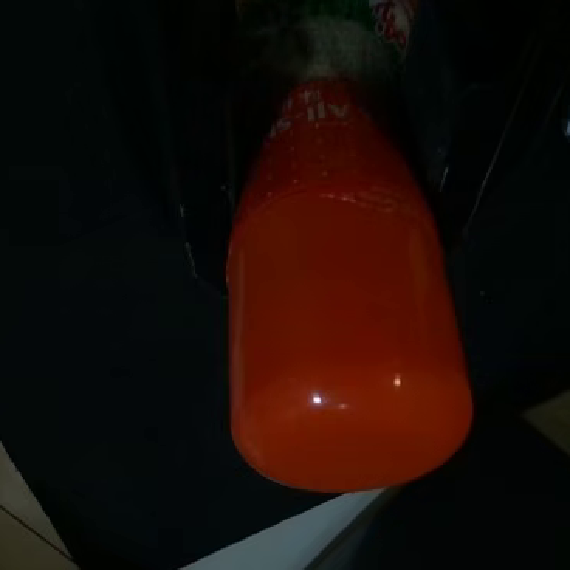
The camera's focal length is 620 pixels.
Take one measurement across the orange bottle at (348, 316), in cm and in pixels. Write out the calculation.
Physical span ≈ 5.0 cm
Opposite edges: (343, 83), (352, 492)
Apparent span = √((352 − 343)² + (492 − 83)²) = 409 px
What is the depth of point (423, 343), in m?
0.06
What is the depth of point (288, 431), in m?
0.07
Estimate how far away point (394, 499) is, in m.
0.71
